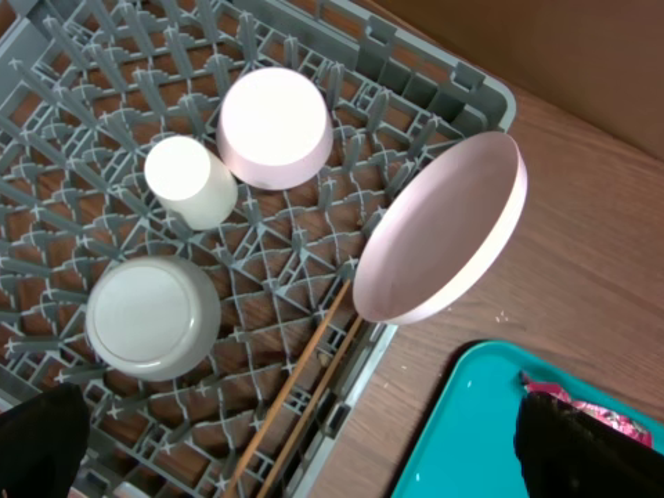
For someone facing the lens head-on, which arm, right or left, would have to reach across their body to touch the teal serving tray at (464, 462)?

Right.

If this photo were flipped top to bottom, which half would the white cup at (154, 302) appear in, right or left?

Left.

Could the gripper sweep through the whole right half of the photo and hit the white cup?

No.

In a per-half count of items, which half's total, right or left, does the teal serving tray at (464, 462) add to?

Right.

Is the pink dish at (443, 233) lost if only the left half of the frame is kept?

Yes.

